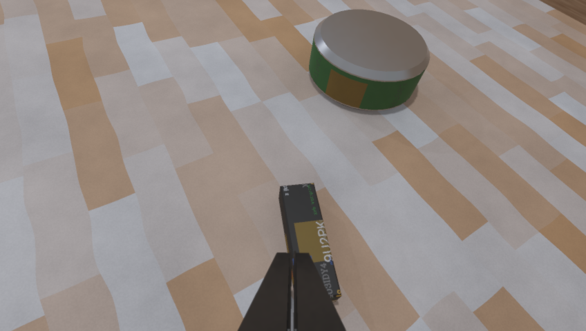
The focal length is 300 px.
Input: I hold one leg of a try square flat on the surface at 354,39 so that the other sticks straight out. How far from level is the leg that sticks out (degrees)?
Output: Approx. 90 degrees.
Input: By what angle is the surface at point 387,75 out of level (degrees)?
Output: Approx. 44 degrees.
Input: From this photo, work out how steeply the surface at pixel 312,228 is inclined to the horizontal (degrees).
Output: Approx. 0 degrees.
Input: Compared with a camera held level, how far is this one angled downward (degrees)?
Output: Approx. 54 degrees.
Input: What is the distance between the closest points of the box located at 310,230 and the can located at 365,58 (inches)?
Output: Approx. 3.1 inches.
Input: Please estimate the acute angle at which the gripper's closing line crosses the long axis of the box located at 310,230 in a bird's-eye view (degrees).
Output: Approx. 80 degrees.
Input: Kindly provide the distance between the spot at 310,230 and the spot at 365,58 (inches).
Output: Approx. 4.8 inches.
